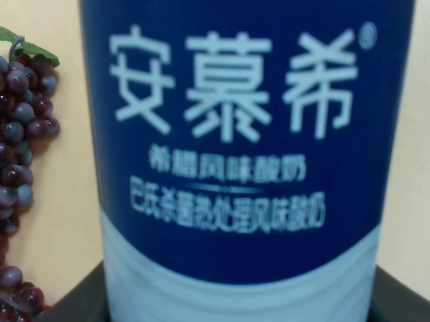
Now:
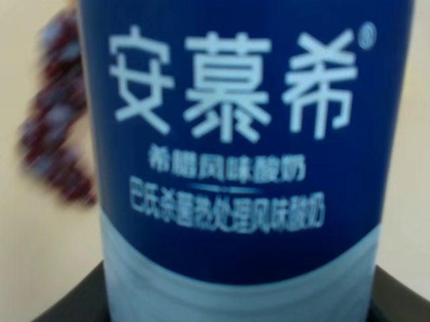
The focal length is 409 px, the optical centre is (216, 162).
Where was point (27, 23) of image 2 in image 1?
out of view
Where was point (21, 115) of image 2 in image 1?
out of view
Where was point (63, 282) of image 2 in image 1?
out of view
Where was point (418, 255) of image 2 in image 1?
[394, 237]
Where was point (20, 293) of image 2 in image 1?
out of view
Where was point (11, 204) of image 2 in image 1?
out of view
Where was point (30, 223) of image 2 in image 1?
out of view
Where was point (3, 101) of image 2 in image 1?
out of view
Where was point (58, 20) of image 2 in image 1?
out of view
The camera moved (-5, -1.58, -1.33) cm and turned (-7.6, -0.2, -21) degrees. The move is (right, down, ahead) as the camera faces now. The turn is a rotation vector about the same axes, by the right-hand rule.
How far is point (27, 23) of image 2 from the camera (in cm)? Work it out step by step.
Match in image 1: out of view, so can't triangulate
Estimated depth ≈ 41.5 cm
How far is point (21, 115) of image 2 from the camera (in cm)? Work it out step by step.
Match in image 1: out of view, so can't triangulate
Estimated depth ≈ 39.9 cm
